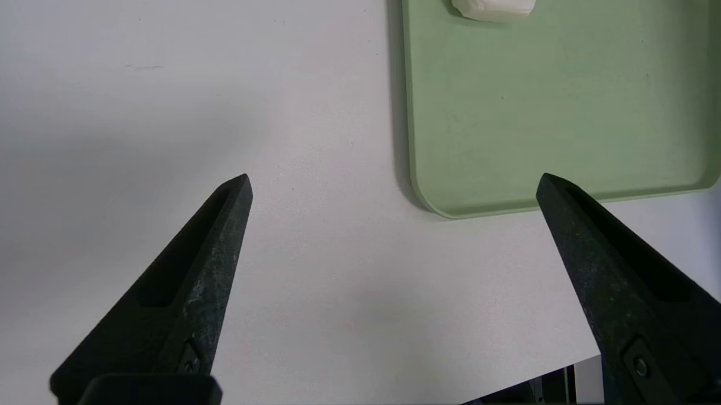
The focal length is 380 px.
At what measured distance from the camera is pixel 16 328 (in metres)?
0.18

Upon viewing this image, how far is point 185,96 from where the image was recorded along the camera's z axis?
0.674ft

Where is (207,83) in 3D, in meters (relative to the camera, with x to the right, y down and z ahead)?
(-0.084, -0.066, 0.209)

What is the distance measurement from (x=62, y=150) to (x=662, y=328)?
23.8 centimetres

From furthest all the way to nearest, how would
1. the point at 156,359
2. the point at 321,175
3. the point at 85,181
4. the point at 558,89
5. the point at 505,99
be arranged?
the point at 558,89 → the point at 505,99 → the point at 321,175 → the point at 85,181 → the point at 156,359

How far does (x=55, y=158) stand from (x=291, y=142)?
11.7 cm

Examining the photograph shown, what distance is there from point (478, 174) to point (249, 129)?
0.542ft

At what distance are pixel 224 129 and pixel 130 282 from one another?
0.10 metres

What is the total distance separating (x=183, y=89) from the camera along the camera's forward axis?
20.5 cm

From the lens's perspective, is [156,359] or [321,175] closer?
[156,359]

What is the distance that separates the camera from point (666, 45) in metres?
0.36

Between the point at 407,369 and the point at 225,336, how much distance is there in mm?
127

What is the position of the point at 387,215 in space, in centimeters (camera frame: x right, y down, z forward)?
(1.8, 0.8, 25.6)

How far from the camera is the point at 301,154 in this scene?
0.23 m

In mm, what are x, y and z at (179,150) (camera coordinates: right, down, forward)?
(-98, -28, 206)

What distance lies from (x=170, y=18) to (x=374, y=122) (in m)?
0.13

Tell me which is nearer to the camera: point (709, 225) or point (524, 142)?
point (524, 142)

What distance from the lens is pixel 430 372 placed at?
276 mm

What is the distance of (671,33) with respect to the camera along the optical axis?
363 mm

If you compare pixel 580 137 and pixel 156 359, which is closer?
pixel 156 359

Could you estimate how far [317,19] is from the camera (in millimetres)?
231

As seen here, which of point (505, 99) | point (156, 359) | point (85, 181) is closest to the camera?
point (156, 359)

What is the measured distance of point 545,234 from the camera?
314mm
